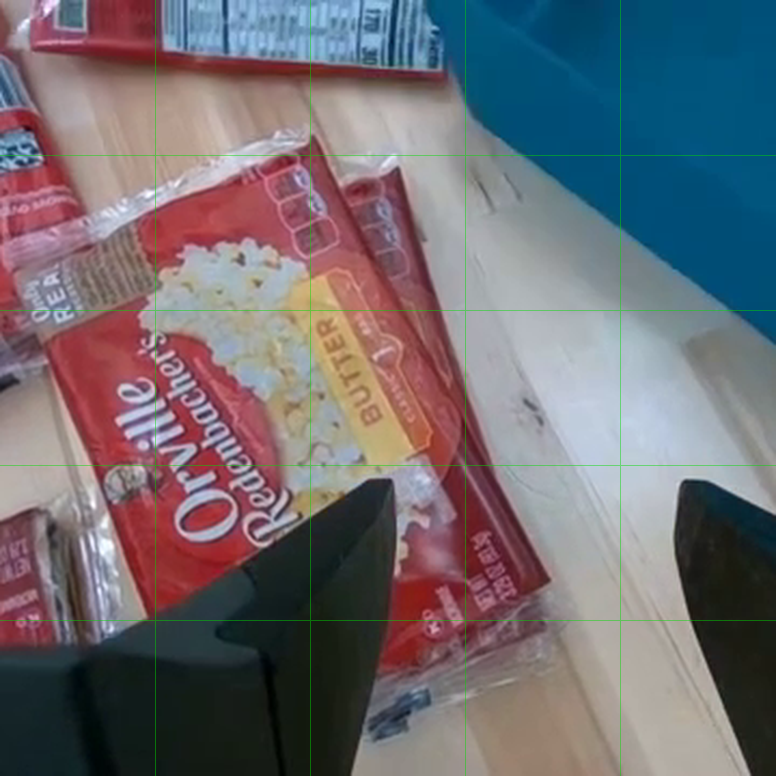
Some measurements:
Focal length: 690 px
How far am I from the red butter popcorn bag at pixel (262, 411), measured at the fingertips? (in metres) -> around 0.118 m
